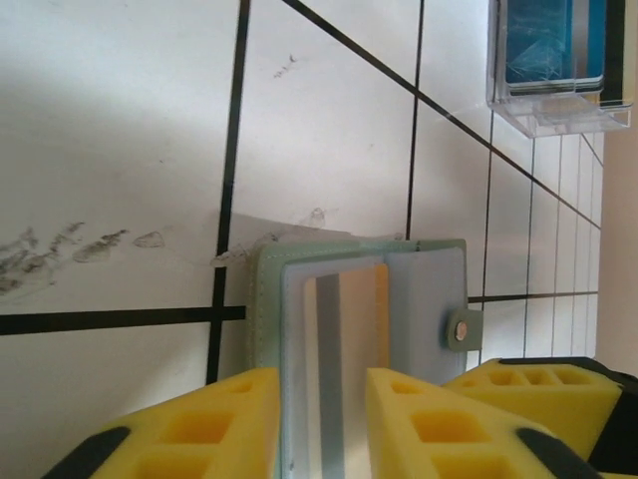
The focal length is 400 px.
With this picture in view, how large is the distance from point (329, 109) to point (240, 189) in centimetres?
5.0

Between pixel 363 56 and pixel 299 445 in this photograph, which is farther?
pixel 363 56

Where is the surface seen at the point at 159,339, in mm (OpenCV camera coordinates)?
(-39, 24, 97)

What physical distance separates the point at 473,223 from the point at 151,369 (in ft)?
0.67

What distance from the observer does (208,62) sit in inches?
4.16

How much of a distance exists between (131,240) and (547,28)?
0.28 metres

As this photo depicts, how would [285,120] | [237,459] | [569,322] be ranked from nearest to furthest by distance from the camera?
[237,459]
[285,120]
[569,322]

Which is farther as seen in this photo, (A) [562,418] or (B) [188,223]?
(A) [562,418]

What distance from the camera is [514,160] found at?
29.8 cm

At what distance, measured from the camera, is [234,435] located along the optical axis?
0.06m

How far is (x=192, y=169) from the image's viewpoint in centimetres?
10.3

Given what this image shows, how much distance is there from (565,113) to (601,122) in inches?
1.48

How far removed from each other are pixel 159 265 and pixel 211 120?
0.136ft

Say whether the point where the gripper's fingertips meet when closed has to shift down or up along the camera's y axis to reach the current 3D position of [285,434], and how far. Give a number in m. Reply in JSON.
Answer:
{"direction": "down", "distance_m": 0.021}

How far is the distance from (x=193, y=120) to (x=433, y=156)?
13.4 centimetres

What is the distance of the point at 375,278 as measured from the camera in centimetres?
15.0

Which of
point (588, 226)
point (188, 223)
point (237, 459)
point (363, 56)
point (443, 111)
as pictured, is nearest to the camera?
point (237, 459)

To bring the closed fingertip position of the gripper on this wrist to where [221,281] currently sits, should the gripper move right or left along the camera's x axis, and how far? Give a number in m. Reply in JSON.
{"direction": "left", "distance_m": 0.028}

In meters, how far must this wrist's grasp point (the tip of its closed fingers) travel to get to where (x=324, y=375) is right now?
0.03

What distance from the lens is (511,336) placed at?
301 mm

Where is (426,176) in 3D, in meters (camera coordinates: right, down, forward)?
(0.054, -0.033, 0.196)

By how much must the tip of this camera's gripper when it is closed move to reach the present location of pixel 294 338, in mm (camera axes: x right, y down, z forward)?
(-8, -6, 22)

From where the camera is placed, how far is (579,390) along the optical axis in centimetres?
13.2

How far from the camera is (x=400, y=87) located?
0.579 ft

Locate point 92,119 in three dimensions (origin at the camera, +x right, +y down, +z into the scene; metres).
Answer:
(-0.049, -0.027, 0.085)

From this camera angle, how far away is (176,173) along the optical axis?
0.327ft

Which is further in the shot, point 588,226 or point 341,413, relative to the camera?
point 588,226
